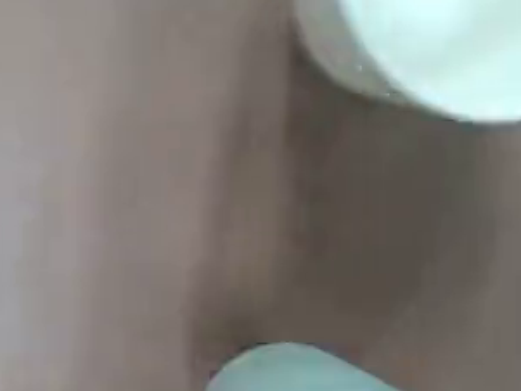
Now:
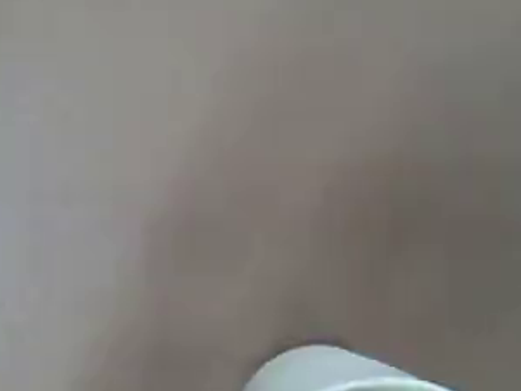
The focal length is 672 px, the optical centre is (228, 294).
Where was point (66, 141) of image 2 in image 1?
out of view
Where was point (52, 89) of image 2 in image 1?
out of view
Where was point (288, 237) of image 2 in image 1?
out of view
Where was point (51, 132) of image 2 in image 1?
out of view
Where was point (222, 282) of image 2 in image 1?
out of view
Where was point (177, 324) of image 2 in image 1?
out of view
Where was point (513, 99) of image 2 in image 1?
out of view
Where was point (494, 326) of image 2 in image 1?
out of view
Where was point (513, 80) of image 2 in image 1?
out of view
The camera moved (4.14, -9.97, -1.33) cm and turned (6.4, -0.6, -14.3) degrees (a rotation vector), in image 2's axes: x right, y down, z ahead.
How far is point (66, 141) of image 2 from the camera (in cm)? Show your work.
Match in image 1: out of view, so can't triangulate
Estimated depth ≈ 21.9 cm
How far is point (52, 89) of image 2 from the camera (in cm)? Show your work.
Match in image 1: out of view, so can't triangulate
Estimated depth ≈ 21.7 cm
